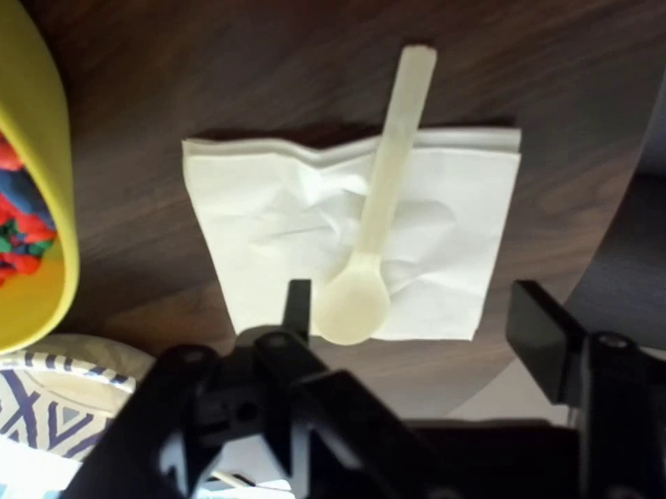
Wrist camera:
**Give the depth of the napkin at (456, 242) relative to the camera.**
8.3 inches

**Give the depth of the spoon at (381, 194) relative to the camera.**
7.5 inches

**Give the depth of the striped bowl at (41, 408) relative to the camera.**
13.1 inches

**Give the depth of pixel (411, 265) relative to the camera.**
8.7 inches

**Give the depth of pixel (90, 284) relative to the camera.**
9.9 inches

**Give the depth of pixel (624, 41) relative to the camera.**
5.8 inches

